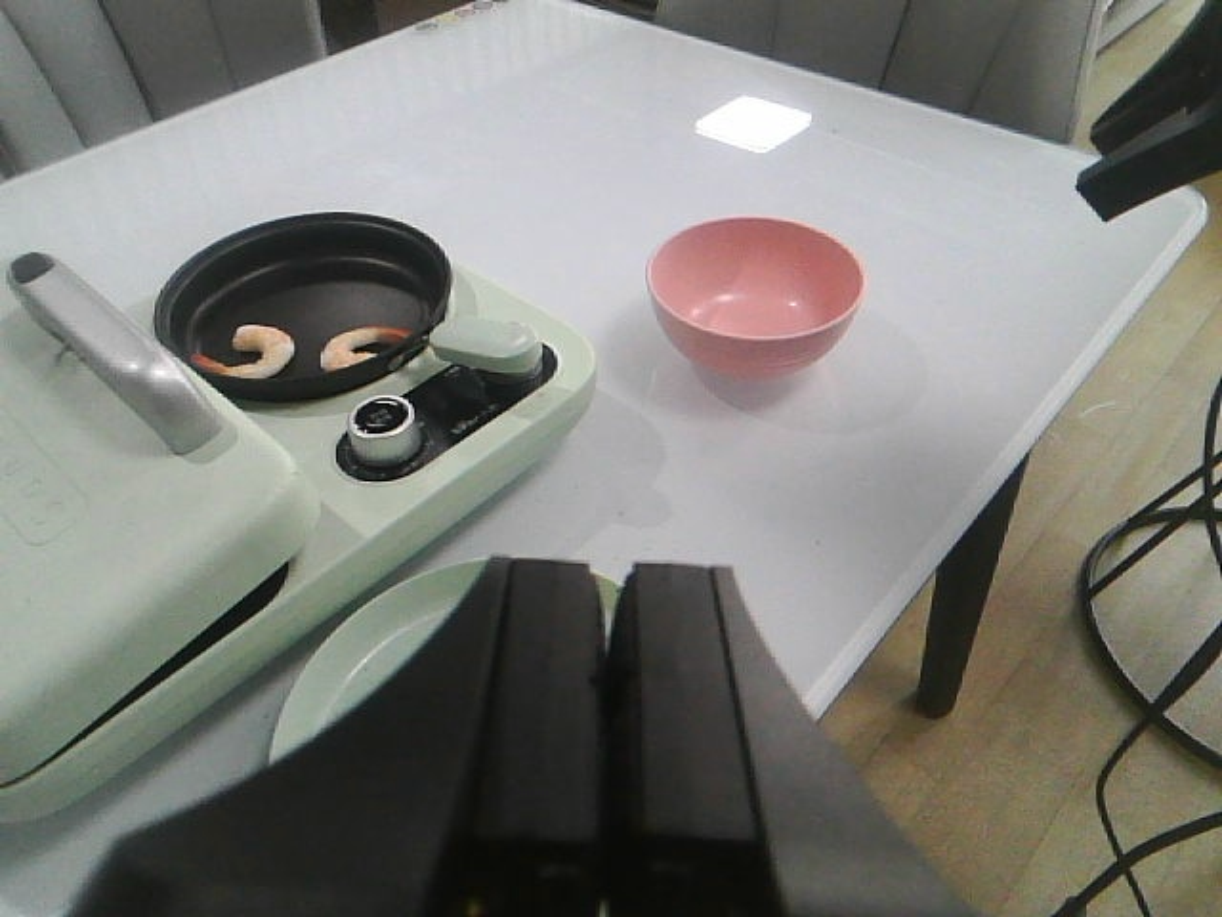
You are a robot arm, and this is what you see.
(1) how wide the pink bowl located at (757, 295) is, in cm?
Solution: ~12.6cm.
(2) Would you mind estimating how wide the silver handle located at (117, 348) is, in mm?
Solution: ~24mm.
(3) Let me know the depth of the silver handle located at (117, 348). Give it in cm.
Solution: ~38.5cm.
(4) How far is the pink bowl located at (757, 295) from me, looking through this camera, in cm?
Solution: ~63.2cm.
